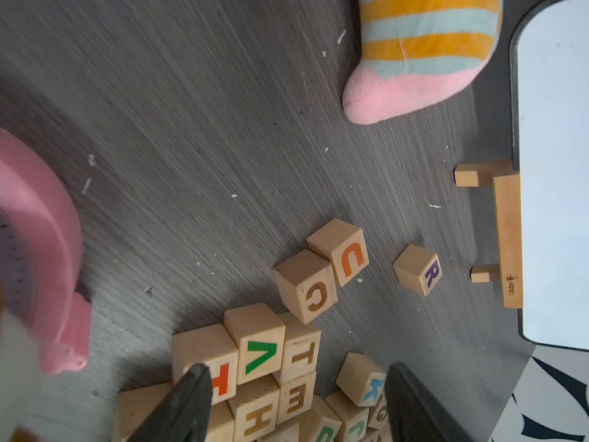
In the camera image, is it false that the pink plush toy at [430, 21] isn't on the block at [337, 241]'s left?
No.

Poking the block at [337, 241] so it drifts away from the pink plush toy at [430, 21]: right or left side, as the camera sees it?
Right.

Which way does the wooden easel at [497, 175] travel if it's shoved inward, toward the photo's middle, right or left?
Left.

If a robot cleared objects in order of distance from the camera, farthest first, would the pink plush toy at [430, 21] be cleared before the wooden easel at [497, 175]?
No.

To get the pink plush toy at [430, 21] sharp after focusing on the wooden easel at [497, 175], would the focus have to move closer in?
Yes.

